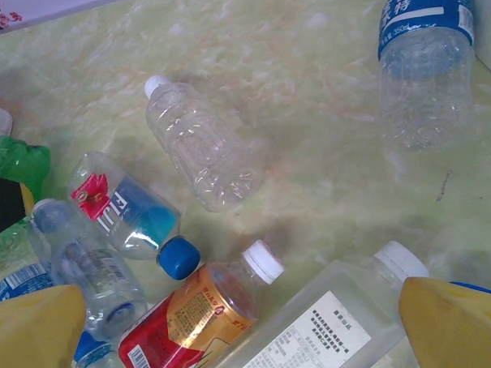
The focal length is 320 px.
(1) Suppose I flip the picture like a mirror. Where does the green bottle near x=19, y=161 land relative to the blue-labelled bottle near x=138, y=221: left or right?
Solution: right
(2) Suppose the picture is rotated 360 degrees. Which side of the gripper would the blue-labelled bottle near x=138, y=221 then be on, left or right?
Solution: left
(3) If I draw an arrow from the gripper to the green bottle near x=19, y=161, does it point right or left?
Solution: left
